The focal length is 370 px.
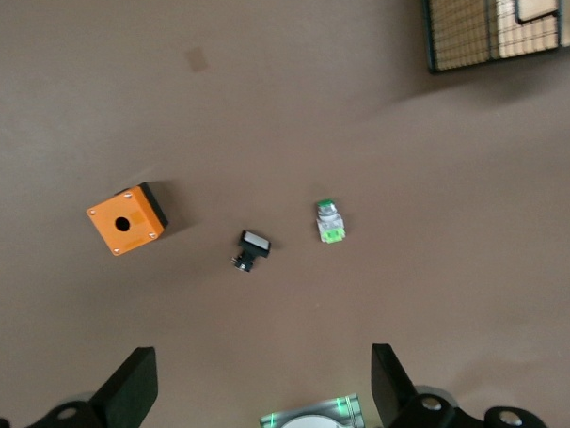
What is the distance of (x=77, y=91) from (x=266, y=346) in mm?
510

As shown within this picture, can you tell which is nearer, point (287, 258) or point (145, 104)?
point (145, 104)

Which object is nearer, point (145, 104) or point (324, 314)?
point (145, 104)

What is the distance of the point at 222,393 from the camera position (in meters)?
0.69

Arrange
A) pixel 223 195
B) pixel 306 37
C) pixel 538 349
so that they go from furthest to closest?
pixel 538 349
pixel 223 195
pixel 306 37

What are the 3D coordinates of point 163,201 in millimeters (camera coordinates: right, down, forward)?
(-190, -19, 572)

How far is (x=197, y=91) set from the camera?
0.53 metres

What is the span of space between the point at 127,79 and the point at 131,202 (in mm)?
176

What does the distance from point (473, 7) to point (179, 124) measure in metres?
0.41

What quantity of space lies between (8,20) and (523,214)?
820 mm

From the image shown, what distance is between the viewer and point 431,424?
95 millimetres

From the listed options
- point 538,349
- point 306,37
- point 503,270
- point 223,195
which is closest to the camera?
point 306,37

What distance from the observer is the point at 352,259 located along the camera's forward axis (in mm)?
615

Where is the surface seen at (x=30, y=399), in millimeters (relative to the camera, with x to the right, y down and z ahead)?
(-467, 340, 669)

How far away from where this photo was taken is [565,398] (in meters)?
0.73

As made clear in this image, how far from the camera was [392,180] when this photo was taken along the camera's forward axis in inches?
22.74

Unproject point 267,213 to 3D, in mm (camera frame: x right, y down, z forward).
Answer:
(-28, -1, 585)

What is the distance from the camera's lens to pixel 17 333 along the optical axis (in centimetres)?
62.8

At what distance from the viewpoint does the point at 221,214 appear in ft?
1.91

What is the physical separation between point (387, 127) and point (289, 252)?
251 mm

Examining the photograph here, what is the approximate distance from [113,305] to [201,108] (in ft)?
1.20

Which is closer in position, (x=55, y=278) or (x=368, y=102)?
(x=368, y=102)

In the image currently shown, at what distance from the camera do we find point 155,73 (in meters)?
0.52
